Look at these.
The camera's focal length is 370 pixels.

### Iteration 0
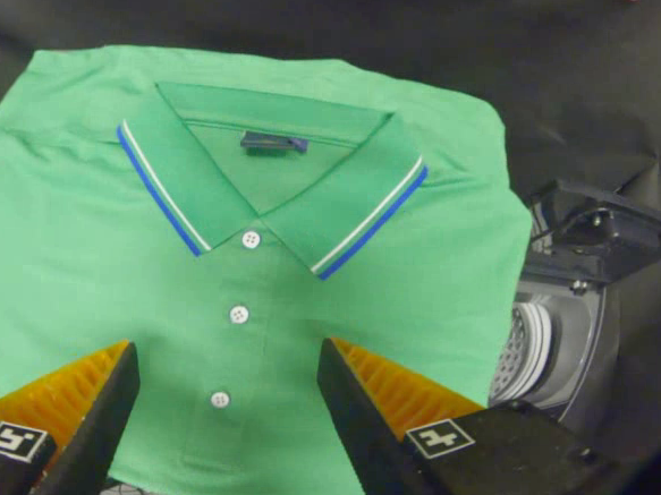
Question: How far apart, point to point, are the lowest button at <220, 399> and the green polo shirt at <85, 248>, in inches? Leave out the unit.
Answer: 4.3

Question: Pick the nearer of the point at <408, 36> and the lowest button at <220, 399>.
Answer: lowest button at <220, 399>

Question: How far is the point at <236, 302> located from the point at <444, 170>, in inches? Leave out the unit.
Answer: 6.0


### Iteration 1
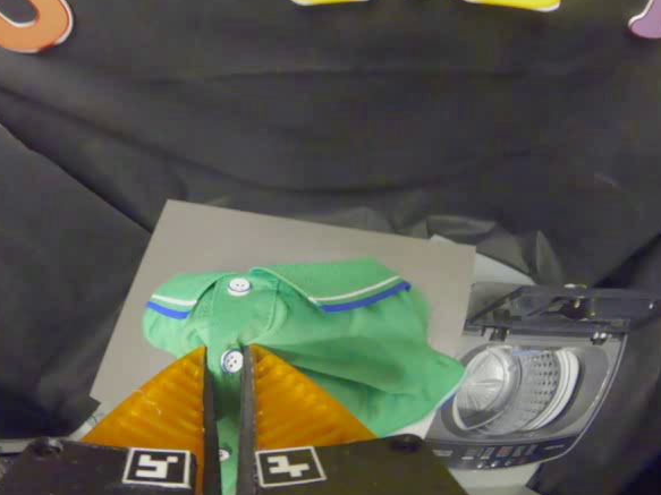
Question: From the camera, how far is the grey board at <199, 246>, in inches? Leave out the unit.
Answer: 15.2

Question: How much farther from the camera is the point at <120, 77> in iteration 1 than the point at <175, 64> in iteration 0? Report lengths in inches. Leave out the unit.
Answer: 12.3

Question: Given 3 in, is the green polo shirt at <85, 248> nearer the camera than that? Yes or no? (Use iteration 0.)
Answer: No.


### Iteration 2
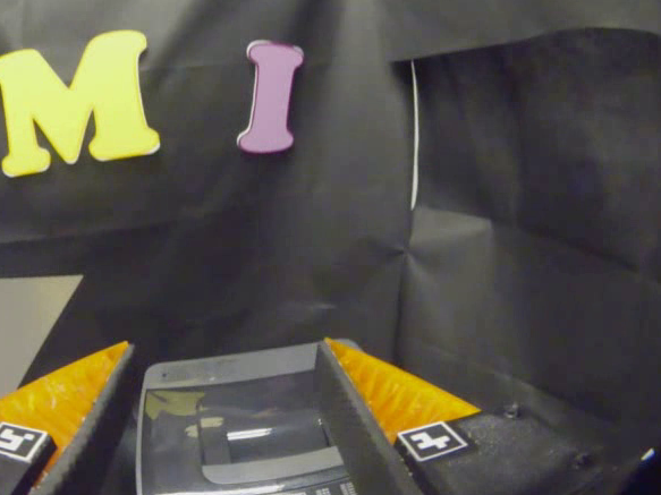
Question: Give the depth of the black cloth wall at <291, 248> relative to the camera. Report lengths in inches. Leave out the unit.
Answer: 36.8

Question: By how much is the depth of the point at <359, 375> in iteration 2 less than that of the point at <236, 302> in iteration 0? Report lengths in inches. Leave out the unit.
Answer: 1.5

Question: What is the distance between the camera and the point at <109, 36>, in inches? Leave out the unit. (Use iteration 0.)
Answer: 18.3

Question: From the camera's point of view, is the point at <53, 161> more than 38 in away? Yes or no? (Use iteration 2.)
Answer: No.

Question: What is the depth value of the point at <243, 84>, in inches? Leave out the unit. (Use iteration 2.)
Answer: 27.3

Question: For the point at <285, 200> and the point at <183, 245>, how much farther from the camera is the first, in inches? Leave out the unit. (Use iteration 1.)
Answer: 28.8

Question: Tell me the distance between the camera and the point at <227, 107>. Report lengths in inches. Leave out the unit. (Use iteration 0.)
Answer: 7.5

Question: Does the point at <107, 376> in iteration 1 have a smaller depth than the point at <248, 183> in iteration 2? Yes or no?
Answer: Yes.

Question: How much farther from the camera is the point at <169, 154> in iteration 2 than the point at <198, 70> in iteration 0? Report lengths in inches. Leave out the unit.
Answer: 19.3

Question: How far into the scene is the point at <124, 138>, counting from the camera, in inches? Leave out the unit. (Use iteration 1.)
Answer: 29.0

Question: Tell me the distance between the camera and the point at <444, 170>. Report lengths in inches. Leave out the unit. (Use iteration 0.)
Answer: 8.6

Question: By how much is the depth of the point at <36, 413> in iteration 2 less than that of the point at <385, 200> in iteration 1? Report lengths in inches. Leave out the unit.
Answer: 42.8

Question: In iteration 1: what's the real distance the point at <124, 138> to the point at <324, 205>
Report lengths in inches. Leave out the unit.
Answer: 25.6

